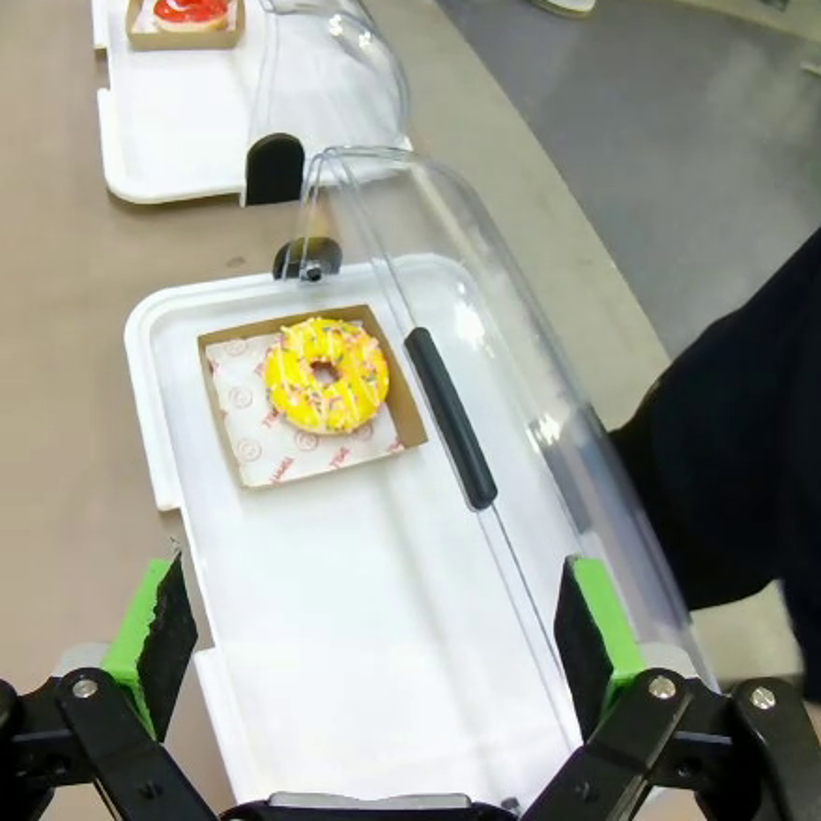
[request] I'm curious how wide the yellow donut is.
[reply] 9 centimeters
[request] What's the depth to the yellow donut?
[reply] 49 centimeters
